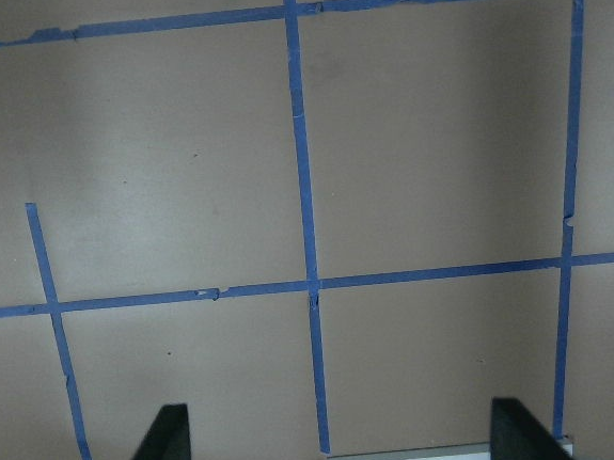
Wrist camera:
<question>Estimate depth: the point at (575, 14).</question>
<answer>41.5 centimeters.</answer>
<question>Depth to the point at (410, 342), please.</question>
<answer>48.5 centimeters.</answer>
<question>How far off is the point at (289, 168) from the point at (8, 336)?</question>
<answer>31.8 centimeters.</answer>
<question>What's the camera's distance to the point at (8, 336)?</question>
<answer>47.3 centimeters.</answer>
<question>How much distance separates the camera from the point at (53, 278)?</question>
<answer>46.0 centimeters.</answer>
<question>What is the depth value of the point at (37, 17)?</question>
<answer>40.5 centimeters.</answer>
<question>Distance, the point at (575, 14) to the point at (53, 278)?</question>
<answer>51.3 centimeters.</answer>
